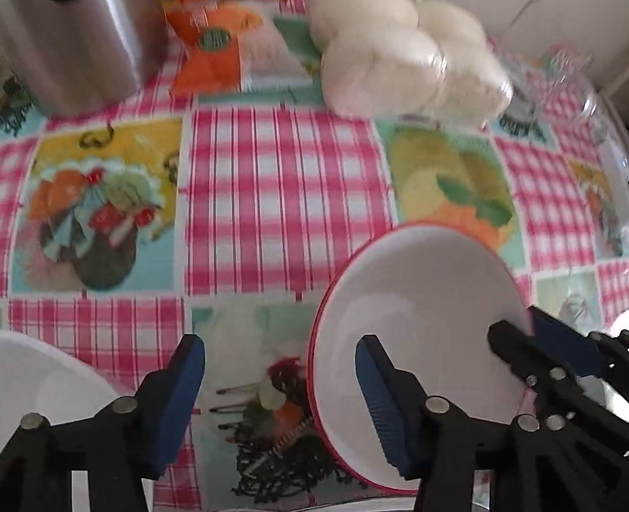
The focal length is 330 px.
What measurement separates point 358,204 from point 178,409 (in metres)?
0.152

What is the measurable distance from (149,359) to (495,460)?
0.160 metres

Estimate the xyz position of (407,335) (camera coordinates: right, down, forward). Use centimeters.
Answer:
(5.0, 4.1, 16.6)

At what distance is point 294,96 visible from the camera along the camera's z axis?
0.698 ft

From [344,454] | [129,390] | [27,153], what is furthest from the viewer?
[27,153]

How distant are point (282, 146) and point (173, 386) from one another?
0.157 metres

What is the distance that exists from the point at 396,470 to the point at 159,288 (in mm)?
145

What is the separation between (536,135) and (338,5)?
24.0 centimetres

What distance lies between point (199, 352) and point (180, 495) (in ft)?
0.349

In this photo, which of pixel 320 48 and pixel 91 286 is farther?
pixel 320 48

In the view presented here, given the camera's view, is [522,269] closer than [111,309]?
No

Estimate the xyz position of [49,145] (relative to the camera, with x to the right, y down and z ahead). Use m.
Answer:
(-0.185, -0.080, 0.167)

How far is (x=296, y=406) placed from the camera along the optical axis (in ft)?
0.529

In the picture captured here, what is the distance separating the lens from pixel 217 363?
0.520 feet

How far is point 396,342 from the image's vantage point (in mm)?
166

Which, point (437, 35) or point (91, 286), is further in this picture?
point (437, 35)

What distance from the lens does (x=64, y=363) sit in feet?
0.290

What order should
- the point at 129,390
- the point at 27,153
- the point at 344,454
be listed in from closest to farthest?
the point at 344,454 → the point at 129,390 → the point at 27,153

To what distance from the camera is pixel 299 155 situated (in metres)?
0.197

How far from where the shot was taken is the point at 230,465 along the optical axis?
14.5 cm

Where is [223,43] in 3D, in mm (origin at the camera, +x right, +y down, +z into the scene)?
(-53, -132, 167)

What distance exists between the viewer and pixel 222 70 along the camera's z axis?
0.578 ft

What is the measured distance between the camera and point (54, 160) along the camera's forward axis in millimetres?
165
